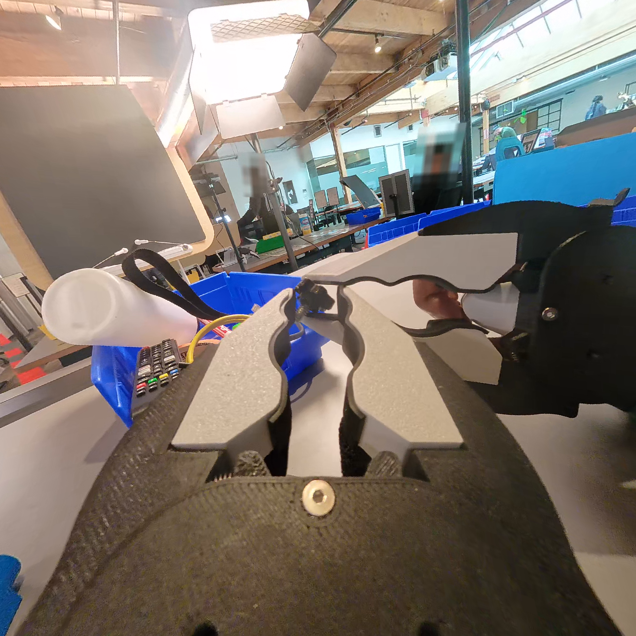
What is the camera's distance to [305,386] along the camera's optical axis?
0.295 metres

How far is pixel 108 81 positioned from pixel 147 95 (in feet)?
2.282

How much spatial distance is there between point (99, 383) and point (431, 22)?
6634 mm

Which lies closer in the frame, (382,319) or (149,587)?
(149,587)

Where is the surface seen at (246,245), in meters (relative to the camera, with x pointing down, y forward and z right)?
(-0.599, 2.209, -0.588)

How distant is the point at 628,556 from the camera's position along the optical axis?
0.393 ft

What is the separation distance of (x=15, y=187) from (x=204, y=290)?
14.95 inches

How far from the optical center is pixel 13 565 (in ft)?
0.573

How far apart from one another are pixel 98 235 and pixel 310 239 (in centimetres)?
201.2

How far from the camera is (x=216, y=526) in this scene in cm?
4.7

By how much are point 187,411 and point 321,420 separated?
7.44 inches

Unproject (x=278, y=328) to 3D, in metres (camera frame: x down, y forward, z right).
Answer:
(0.004, 0.102, -0.015)

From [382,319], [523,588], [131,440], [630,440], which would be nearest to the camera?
[523,588]

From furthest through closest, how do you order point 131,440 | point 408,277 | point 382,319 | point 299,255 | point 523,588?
point 299,255 → point 408,277 → point 382,319 → point 131,440 → point 523,588

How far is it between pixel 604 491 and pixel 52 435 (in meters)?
0.524

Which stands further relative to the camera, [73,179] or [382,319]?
[73,179]

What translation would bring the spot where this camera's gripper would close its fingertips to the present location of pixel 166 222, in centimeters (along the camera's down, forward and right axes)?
(-18.9, 42.2, -32.6)

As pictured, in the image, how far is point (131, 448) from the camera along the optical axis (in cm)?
6.2

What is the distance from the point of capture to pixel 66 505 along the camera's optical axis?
0.228m

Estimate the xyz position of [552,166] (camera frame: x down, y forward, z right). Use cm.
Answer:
(-35.1, 61.7, 54.2)

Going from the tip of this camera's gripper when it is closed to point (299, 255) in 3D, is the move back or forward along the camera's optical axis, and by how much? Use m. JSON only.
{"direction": "forward", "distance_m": 2.059}

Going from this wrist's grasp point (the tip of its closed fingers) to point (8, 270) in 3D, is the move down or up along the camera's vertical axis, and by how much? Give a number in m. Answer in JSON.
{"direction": "up", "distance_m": 0.753}

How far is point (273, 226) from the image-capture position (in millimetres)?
3329

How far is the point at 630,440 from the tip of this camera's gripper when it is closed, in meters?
0.210

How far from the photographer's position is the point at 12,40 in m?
2.807

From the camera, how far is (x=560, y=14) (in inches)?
162.93

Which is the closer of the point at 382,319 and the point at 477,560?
the point at 477,560
